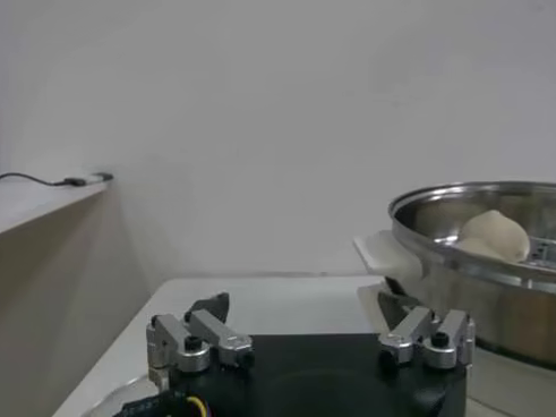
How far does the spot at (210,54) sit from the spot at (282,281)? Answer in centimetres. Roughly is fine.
approx. 43 cm
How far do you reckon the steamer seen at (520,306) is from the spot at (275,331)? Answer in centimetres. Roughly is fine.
approx. 38 cm
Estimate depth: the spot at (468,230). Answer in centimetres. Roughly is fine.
approx. 43 cm
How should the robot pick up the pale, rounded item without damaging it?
Grip it gently
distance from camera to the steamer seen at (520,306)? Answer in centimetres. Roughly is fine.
approx. 25 cm
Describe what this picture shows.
A robot gripper with metal jaws is in front of a white surface, with a shiny metal pot holding pale, rounded food-like items on the right and a cable on a white ledge to the left.
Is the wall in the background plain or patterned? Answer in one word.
Plain
